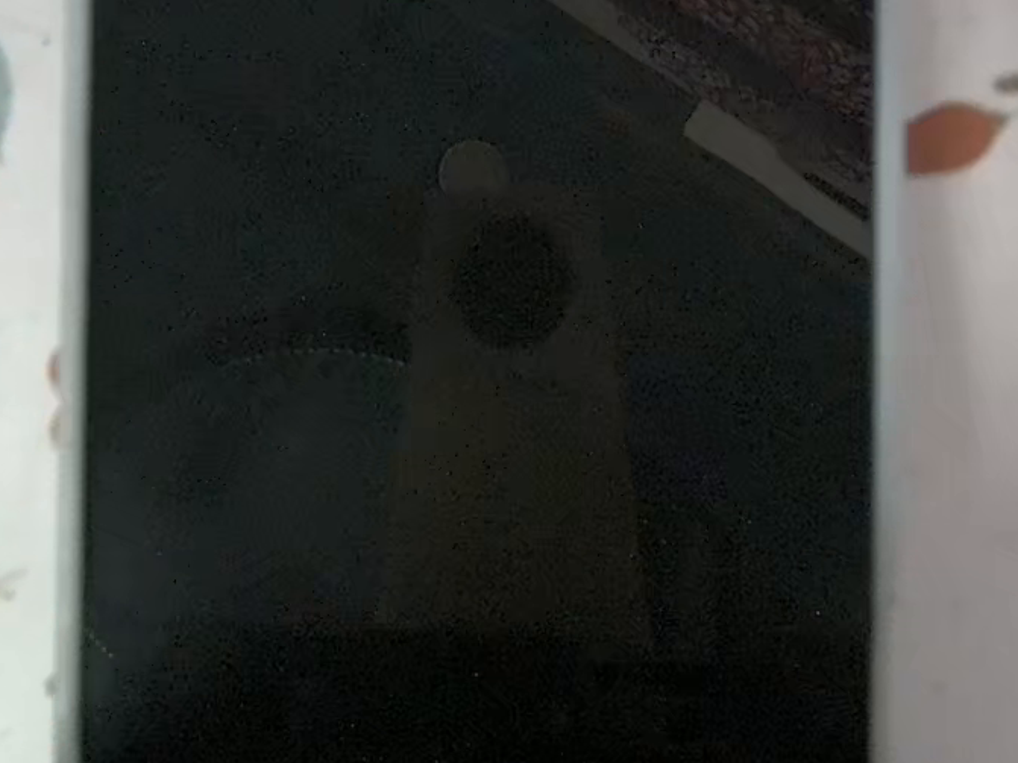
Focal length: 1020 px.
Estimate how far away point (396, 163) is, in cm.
9.3
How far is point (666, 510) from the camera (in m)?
0.091
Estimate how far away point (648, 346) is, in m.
0.092
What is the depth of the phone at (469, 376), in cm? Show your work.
Physical size ≈ 7.3 cm
Endpoints: (64, 373), (878, 380)
Apparent size = sqrt((878 - 64)^2 + (380 - 373)^2) = 814 px
Depth = focal length * physical size / apparent size = 1020 * 7.3 / 814 = 9.1 cm
